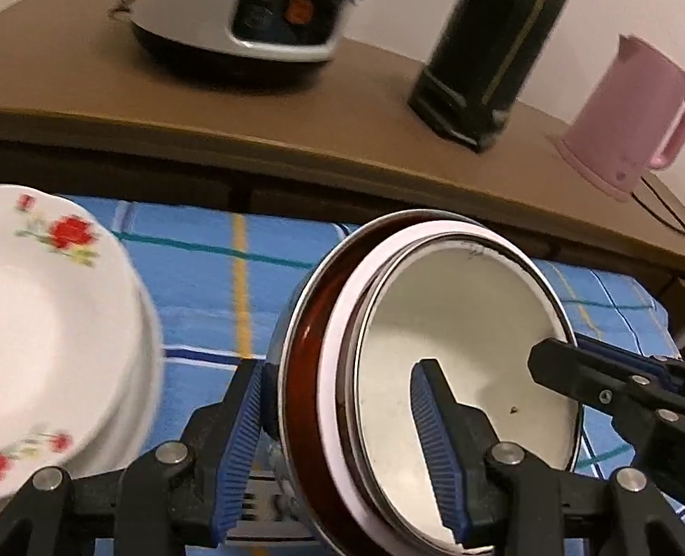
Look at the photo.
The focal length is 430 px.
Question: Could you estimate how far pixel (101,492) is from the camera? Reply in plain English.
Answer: The camera depth at pixel (101,492) is 68 millimeters.

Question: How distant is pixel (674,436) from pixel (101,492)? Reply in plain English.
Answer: The actual distance between pixel (101,492) and pixel (674,436) is close to 134 millimeters.

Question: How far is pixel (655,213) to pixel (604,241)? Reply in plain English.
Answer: Going straight from pixel (655,213) to pixel (604,241) covers 284 millimeters.

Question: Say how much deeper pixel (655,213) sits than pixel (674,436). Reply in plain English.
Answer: Relative to pixel (674,436), pixel (655,213) is further back by 520 millimeters.

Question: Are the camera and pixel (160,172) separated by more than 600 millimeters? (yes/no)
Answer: no

